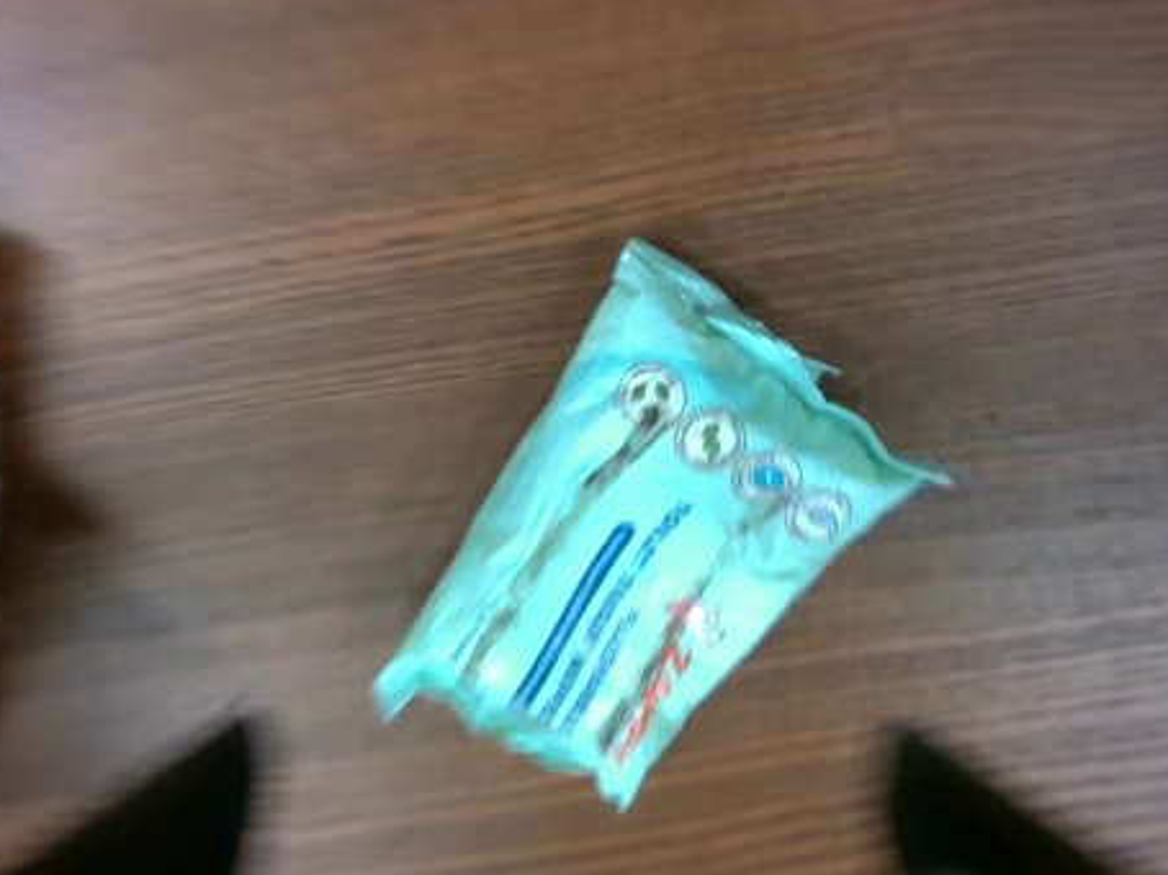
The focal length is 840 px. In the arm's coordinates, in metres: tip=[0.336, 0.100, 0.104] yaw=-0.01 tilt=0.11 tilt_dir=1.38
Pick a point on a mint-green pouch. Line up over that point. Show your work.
Mint-green pouch: at (690, 487)
Spot straight below the gripper: (564, 497)
Error right in the picture ≈ 0.025 m
Error up in the picture ≈ 0.003 m
Picture right, in the arm's axes = (cos(yaw), sin(yaw)) = (cos(-0.01), sin(-0.01)) = (1.000, -0.010)
Picture up, in the arm's axes = (-sin(yaw), cos(yaw)) = (0.010, 1.000)
Move = error right × picture right + error up × picture up = 0.025 × (1.000, -0.010) + 0.003 × (0.010, 1.000) = (0.025, 0.003) m
Target = tip + move = (0.336, 0.100) + (0.025, 0.003) = (0.361, 0.103) m
Distance to move = √(0.025² + 0.003²) = 0.025 m
Lined up already (within 0.02 m)? 0.025 ≥ 0.02, so no
